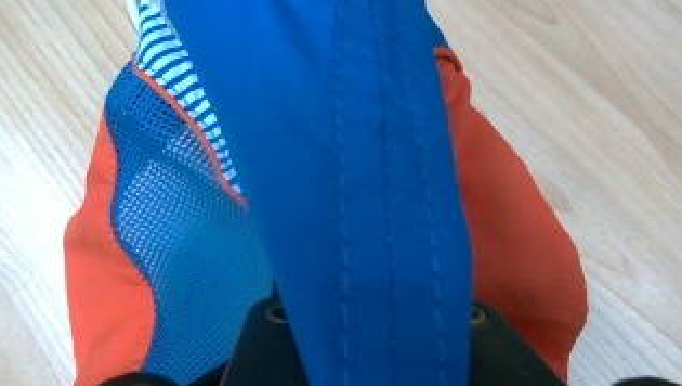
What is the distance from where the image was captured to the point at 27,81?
21.9 centimetres

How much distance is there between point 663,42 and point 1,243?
320mm

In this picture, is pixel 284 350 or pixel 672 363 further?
pixel 672 363

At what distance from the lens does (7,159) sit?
0.680ft

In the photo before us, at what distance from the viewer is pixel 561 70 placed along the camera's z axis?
23.3cm

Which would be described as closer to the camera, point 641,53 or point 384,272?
point 384,272

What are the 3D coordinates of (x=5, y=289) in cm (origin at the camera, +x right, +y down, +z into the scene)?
(-14.7, 4.2, 19.1)

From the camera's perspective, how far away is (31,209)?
7.92 inches

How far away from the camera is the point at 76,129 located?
0.700 feet

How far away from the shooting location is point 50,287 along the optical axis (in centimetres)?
19.2

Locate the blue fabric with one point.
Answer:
[362,176]

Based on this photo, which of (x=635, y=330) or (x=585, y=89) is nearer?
(x=635, y=330)

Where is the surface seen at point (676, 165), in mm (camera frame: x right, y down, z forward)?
(148, -12, 222)

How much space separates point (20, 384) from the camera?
18.0 cm

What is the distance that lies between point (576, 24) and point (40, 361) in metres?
0.29

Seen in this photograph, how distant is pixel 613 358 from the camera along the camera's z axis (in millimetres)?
197

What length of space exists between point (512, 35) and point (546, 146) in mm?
57
